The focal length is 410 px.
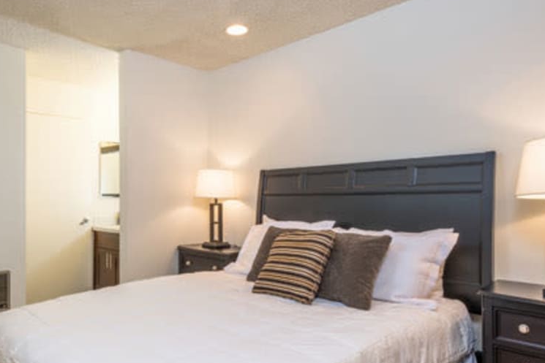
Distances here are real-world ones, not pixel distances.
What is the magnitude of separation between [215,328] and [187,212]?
2.35m

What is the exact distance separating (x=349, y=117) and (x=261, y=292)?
1.53 m

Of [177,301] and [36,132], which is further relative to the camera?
[36,132]

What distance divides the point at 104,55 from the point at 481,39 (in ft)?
9.51

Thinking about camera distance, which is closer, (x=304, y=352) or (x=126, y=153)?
(x=304, y=352)

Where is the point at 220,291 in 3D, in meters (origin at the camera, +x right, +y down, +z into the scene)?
(-0.31, 0.64, 2.34)

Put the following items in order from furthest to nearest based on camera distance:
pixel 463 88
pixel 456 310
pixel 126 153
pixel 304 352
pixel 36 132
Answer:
pixel 36 132 > pixel 126 153 > pixel 463 88 > pixel 456 310 > pixel 304 352

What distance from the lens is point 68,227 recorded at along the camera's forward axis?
175 inches

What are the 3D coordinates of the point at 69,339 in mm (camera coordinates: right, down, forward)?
(-761, 596, 1422)

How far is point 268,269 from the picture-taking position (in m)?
2.37

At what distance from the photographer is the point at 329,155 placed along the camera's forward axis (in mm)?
3267

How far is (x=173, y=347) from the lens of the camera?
1.41 m

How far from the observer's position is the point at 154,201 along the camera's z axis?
142 inches

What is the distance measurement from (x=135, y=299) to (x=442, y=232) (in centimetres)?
177

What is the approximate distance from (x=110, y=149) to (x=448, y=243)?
12.5 feet

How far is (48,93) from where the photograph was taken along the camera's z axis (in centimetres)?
430

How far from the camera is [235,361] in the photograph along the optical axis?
4.39 ft

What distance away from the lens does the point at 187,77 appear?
3.99 metres

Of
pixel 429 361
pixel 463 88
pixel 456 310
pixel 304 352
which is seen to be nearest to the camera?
pixel 304 352

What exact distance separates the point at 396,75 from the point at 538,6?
779 mm

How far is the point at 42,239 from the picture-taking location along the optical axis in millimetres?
4201

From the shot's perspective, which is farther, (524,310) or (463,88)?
(463,88)

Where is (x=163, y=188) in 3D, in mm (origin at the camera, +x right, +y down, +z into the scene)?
(-1017, 62, 3688)
